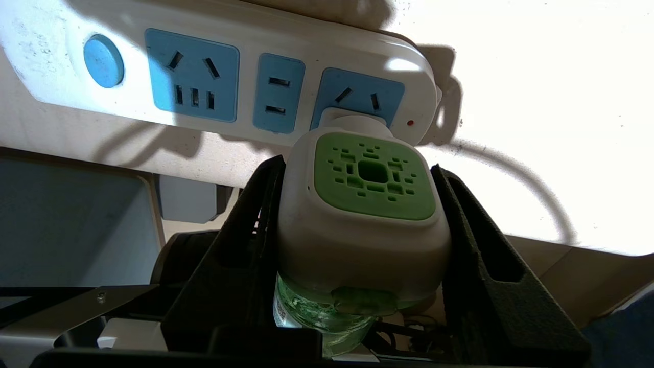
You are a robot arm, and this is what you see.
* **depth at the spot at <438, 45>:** 15.0 centimetres
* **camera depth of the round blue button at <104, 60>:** 12.6 centimetres
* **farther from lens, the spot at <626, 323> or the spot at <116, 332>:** the spot at <626, 323>
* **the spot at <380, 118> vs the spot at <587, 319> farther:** the spot at <587, 319>
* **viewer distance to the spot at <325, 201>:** 8.2 centimetres
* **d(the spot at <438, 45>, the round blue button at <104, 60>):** 14.1 centimetres
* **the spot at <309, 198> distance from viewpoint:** 8.2 centimetres
